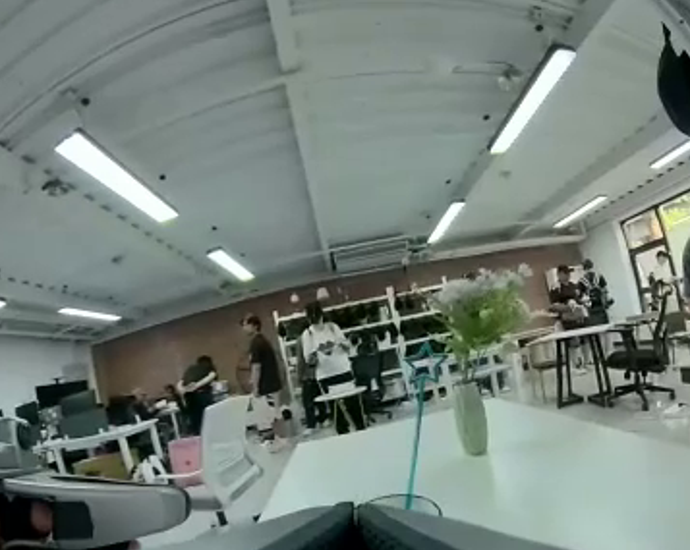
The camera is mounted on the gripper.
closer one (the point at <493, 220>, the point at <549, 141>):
the point at <549, 141>
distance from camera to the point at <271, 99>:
2.38 m
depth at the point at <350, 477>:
0.48 m
